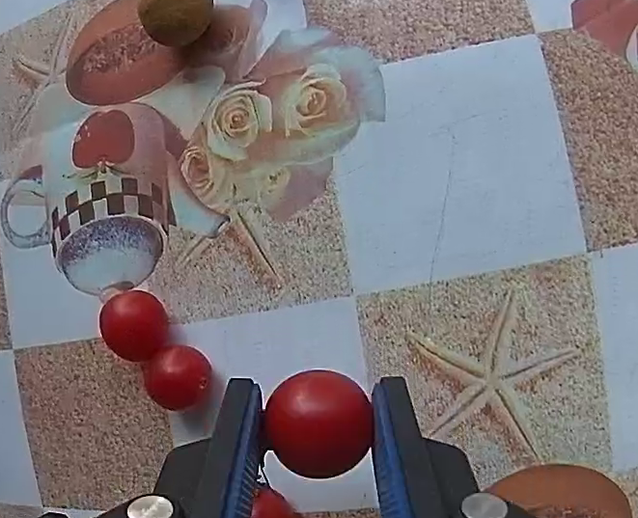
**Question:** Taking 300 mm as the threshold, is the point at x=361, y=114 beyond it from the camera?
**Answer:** Nope

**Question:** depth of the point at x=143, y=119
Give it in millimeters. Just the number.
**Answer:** 185

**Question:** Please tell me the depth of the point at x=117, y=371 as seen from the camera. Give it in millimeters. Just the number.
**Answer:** 186

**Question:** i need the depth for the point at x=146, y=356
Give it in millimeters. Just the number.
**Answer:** 170

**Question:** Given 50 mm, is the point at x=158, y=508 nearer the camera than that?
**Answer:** Nope

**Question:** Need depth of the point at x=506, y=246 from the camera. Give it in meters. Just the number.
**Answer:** 0.154

